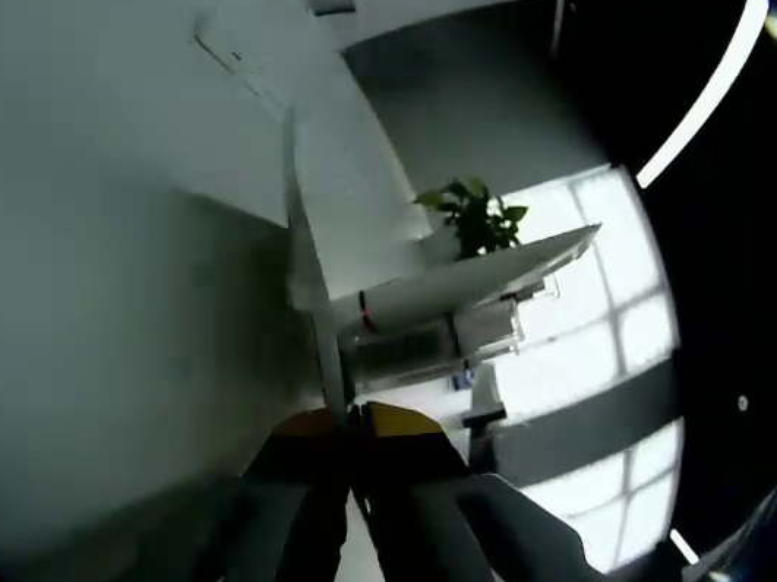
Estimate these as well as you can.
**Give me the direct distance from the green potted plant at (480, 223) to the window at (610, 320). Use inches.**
78.4 inches

